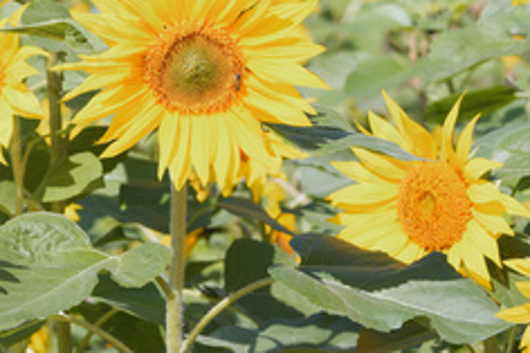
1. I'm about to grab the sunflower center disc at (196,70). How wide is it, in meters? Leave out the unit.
0.049
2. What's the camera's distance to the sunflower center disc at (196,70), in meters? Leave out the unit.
0.875
